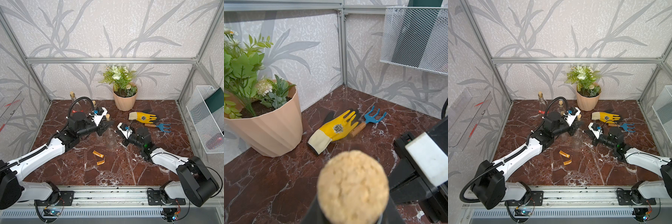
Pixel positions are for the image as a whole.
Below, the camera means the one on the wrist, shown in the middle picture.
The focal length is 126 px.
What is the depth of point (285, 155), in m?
0.428
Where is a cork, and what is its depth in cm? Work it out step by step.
Location: (353, 186)
Endpoints: (316, 187), (388, 187)
Apparent size = 388 - 316 = 72 px
Physical size ≈ 3.9 cm
Depth = focal length × physical size / apparent size = 126 × 3.9 / 72 = 6.8 cm
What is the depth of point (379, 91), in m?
0.765
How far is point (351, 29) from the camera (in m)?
0.667
